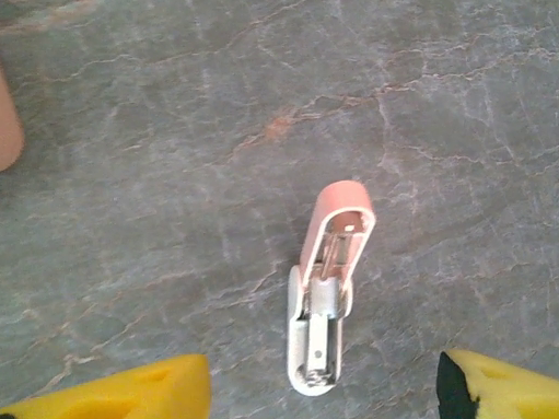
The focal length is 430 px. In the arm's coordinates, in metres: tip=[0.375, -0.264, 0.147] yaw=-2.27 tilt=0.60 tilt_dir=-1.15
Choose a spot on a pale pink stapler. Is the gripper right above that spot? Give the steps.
Pale pink stapler: pixel (319, 284)
Where the gripper would land: (250, 303)
Gap right in the picture ≈ 0.031 m
Gap up in the picture ≈ 0.010 m
Picture right, in the arm's axes = (cos(yaw), sin(yaw)) = (cos(-2.27), sin(-2.27)) = (-0.644, -0.765)
Picture up, in the arm's axes = (-sin(yaw), cos(yaw)) = (0.765, -0.644)
Move = gap right × picture right + gap up × picture up = 0.031 × (-0.644, -0.765) + 0.010 × (0.765, -0.644) = (-0.012, -0.030) m
Goal = tip + move = (0.375, -0.264) + (-0.012, -0.030) = (0.363, -0.294) m
Distance to move = √((-0.012)² + (-0.030)²) = 0.032 m
Lined up (within 0.02 m)? 0.032 ≥ 0.02, so no
